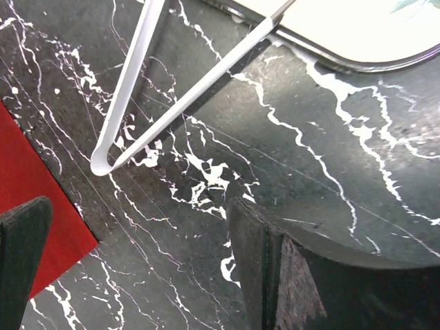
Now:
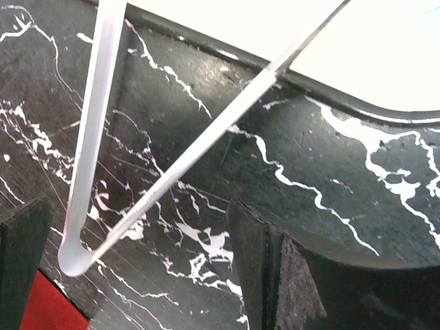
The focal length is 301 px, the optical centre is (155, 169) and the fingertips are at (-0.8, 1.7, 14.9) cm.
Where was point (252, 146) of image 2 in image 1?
[252, 92]
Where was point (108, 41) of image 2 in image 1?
[156, 0]
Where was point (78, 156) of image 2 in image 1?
[117, 89]
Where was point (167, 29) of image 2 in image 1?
out of view
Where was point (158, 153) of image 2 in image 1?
[180, 93]
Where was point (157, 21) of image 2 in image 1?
out of view
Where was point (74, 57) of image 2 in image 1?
[127, 12]
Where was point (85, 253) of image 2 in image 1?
[109, 166]
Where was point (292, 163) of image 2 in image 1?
[281, 107]
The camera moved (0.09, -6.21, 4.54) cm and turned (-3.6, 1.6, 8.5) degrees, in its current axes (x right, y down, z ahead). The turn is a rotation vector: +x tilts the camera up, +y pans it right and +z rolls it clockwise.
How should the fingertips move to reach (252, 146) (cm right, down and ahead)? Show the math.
Match in image 1: (252, 92)
Lens distortion: small
With the camera's turn undone = (252, 92) rotated by (3.6, -1.6, -8.5) degrees = (231, 59)
Parallax in y = 59 − 146 = -87 px
Pixels from centre = 59 − 169 = -110 px
Depth = (focal length × move down − pixels from centre × move ahead) / parallax = (301 × (-6.21) − (-110) × 4.54) / (-87) = (-1869.21 − (-499.4)) / (-87) = -1369.81 / (-87) = 15.7 cm
Right of the camera = (x − centre x) × depth / focal length = (252 − 155) × 15.7 / 301 = 5.1 cm
Down from the camera = (y − centre y) × depth / focal length = (146 − 169) × 15.7 / 301 = -1.2 cm
Offset = (right, down, depth) − fingertips = (5.1, -1.2, 15.7) − (-0.8, 1.7, 14.9) = (5.9, -2.9, 0.8) cm
Between the fingers? no
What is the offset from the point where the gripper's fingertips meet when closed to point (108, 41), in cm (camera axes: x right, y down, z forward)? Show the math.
Match in image 1: (156, 0)
Lens distortion: small
With the camera's turn undone = (156, 0) rotated by (3.6, -1.6, -8.5) degrees = (120, -24)
Parallax in y = -24 − 41 = -65 px
Pixels from centre = -24 − 169 = -193 px
Depth = (focal length × move down − pixels from centre × move ahead) / parallax = (301 × (-6.21) − (-193) × 4.54) / (-65) = (-1869.21 − (-876.22)) / (-65) = -992.99 / (-65) = 15.3 cm
Right of the camera = (x − centre x) × depth / focal length = (108 − 155) × 15.3 / 301 = -2.4 cm
Down from the camera = (y − centre y) × depth / focal length = (41 − 169) × 15.3 / 301 = -6.5 cm
Offset = (right, down, depth) − fingertips = (-2.4, -6.5, 15.3) − (-0.8, 1.7, 14.9) = (-1.6, -8.2, 0.4) cm
Between the fingers? no
